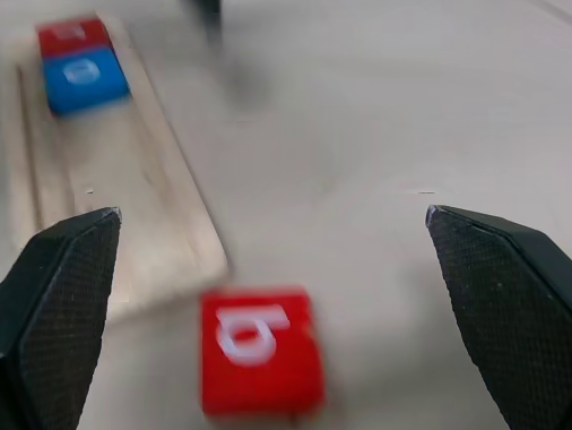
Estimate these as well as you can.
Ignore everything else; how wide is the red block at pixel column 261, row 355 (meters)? Probably around 0.029 m.
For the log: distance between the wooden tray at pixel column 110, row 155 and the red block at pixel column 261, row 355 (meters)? My estimate is 0.096 m.
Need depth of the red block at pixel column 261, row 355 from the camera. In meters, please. It's roughly 0.110 m from the lens.
